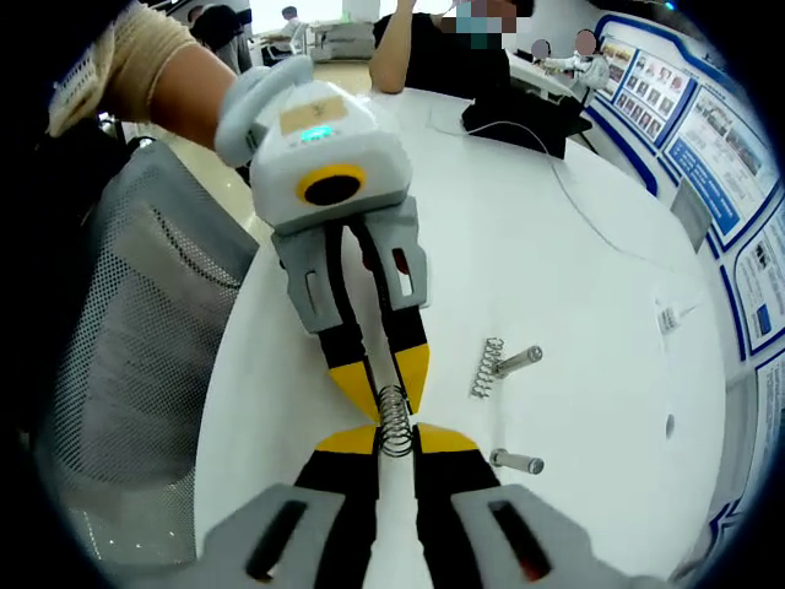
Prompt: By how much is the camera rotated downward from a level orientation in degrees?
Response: 63 degrees

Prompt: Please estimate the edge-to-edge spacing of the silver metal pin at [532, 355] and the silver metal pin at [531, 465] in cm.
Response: 6.1 cm

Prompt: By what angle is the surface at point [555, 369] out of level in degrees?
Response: 0 degrees

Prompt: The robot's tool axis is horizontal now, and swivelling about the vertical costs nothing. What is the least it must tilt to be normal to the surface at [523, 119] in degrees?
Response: 4 degrees

